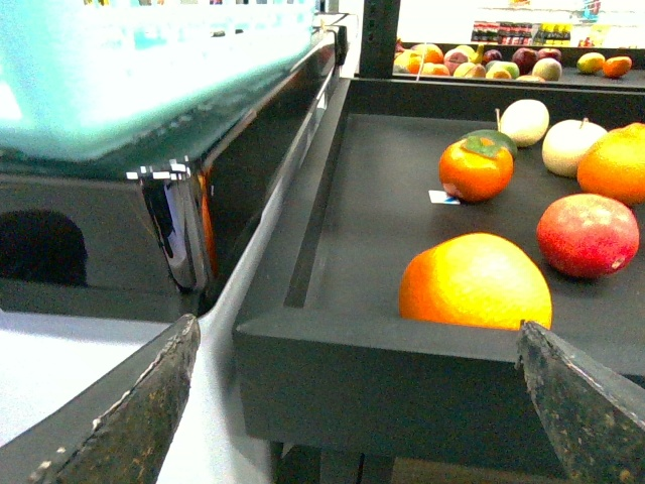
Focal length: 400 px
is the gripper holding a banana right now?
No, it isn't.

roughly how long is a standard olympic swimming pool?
50 metres

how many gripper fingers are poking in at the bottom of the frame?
There are two gripper fingers.

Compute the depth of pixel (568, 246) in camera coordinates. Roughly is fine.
316 millimetres.

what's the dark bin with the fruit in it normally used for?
It's normally used for holding and displaying produce.

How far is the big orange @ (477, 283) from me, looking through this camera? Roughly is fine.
218 millimetres.

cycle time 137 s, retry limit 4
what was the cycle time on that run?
The cycle time was 137 s.

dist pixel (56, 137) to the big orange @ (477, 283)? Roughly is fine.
202 millimetres.

